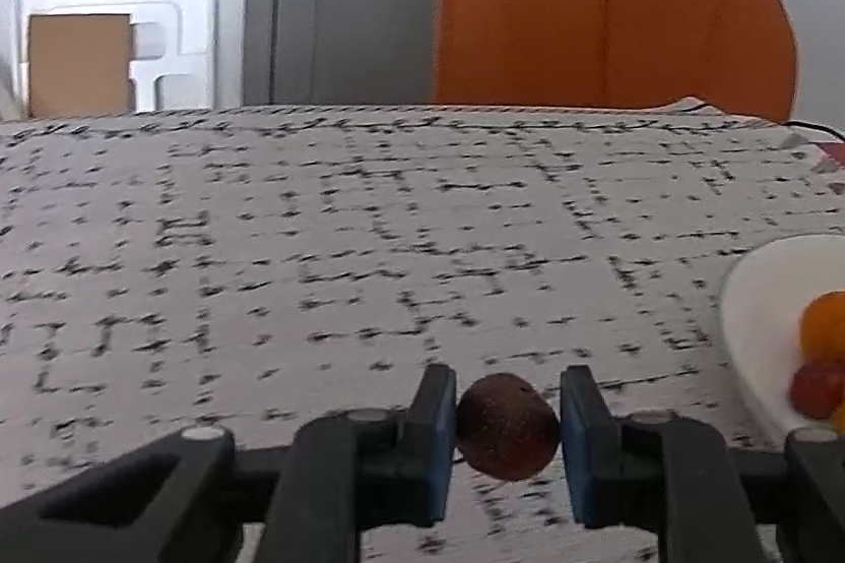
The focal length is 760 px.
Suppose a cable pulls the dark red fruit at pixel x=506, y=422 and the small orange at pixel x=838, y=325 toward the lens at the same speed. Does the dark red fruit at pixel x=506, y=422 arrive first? yes
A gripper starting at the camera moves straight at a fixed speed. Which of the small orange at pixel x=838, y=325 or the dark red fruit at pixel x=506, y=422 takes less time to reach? the dark red fruit
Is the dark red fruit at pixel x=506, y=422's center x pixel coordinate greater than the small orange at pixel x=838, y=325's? no
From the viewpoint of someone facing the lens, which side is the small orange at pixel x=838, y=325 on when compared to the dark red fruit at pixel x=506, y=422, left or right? left
